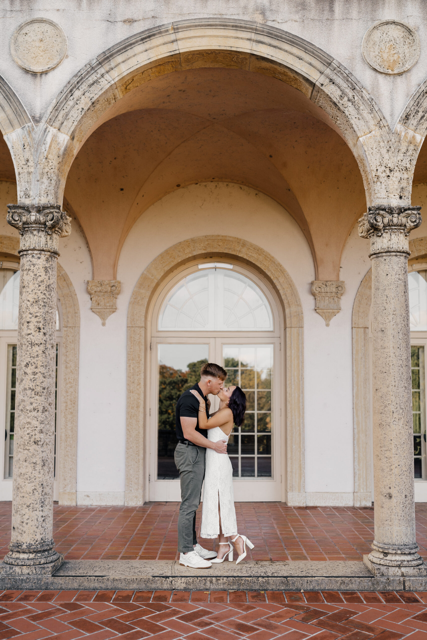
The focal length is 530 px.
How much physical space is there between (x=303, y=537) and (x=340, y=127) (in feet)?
13.0

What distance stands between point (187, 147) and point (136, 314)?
226 cm

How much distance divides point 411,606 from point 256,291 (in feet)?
15.2

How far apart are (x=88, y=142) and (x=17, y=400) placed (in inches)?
137

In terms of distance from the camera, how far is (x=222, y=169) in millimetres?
7141

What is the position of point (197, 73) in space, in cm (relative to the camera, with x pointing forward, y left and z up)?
(515, 16, 240)

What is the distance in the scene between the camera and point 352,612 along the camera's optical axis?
366 centimetres

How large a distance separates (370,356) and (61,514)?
4.46 metres

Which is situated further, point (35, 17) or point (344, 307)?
point (344, 307)

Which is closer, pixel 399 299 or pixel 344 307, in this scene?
pixel 399 299

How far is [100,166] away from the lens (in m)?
6.68

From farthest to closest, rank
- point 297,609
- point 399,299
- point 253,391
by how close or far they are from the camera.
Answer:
point 253,391 → point 399,299 → point 297,609

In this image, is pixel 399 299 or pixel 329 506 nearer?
pixel 399 299

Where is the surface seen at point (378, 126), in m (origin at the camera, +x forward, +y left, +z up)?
(4.50, -1.40, 1.64)

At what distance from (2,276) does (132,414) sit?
2782 millimetres

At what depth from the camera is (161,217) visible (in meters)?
7.40

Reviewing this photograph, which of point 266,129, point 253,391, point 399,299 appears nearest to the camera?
point 399,299

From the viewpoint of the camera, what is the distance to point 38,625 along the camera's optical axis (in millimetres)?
3439

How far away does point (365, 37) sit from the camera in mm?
4566

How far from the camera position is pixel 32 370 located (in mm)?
4309

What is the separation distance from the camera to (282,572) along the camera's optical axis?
4.15 metres

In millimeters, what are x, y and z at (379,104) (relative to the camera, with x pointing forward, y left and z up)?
(4523, -1416, 1840)

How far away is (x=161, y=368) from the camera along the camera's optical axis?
7.49 m
